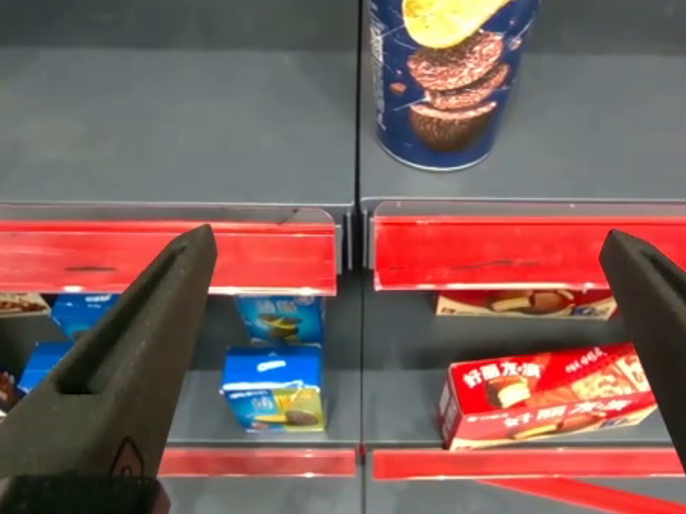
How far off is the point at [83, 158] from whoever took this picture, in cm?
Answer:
27.9 cm
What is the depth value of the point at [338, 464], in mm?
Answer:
573 mm
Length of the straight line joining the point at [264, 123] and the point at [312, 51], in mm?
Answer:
76 mm
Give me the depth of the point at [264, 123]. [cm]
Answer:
29.0 cm
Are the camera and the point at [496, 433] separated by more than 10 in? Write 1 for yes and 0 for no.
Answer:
1
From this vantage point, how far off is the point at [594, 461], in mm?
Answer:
552 mm
